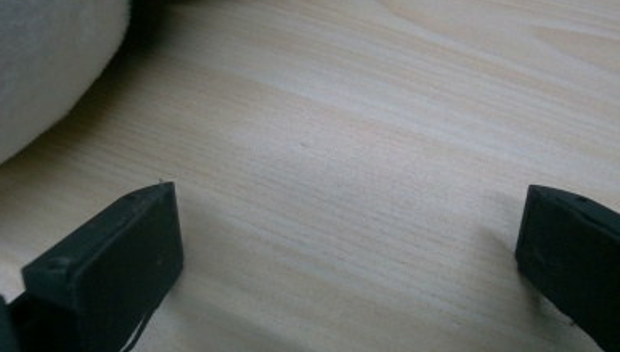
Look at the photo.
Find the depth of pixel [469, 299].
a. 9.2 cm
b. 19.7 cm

a

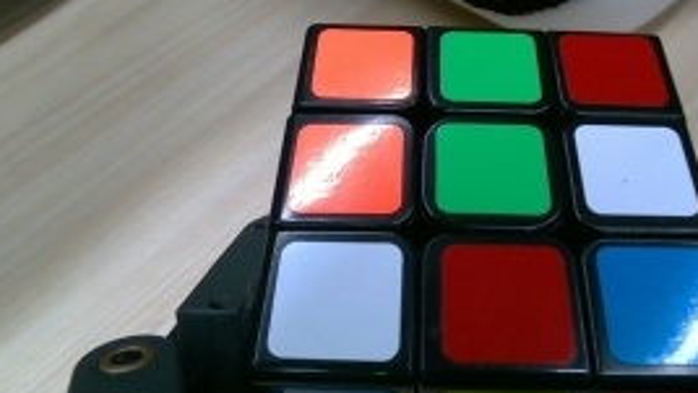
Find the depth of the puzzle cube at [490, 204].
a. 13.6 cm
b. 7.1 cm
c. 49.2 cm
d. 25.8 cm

b

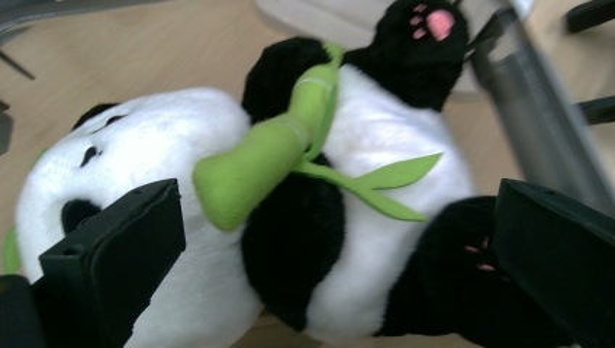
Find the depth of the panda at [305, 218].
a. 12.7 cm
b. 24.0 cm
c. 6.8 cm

a

